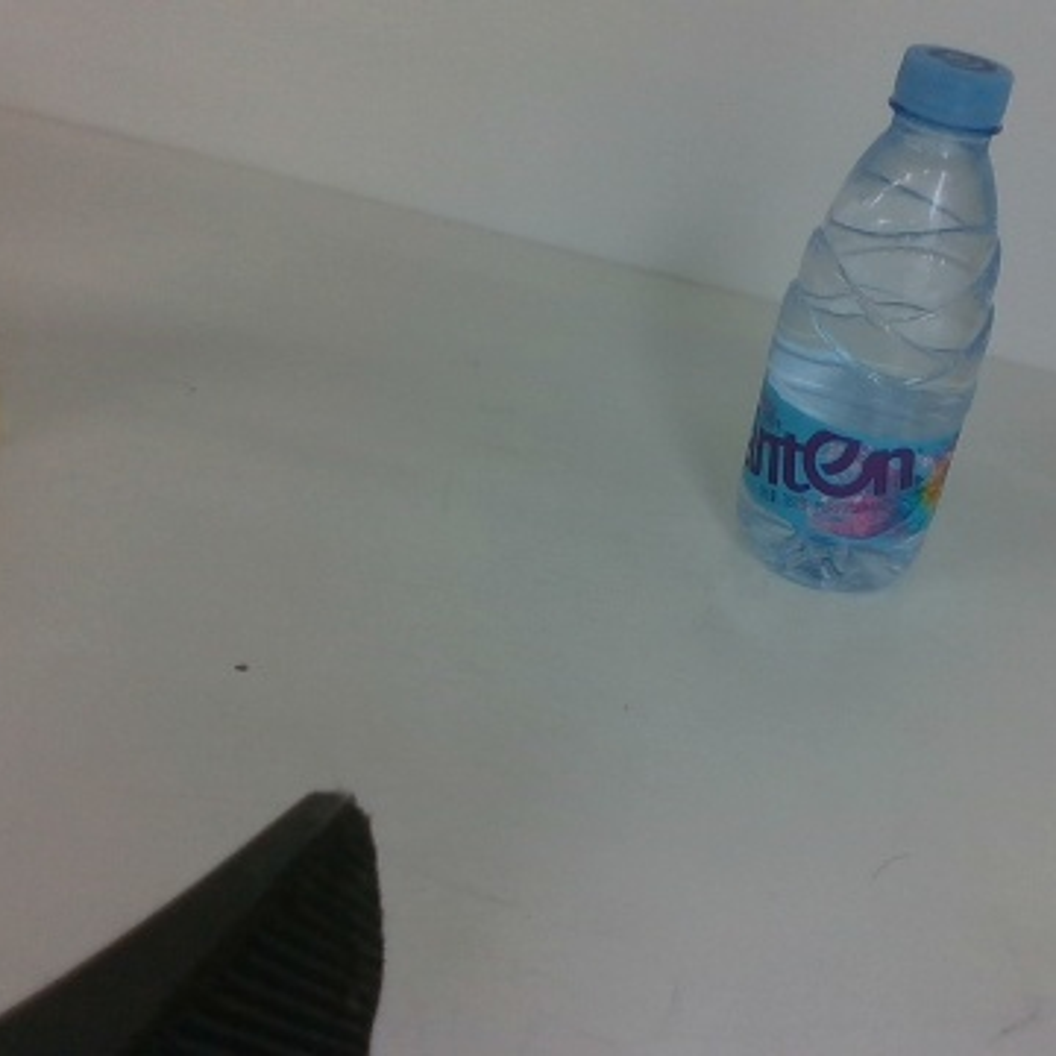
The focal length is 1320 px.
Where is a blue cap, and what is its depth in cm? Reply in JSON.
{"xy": [948, 83], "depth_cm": 35.5}
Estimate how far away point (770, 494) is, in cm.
42.2
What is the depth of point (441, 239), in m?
0.621
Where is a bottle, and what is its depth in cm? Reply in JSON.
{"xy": [884, 321], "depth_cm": 37.9}
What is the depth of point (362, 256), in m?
0.588
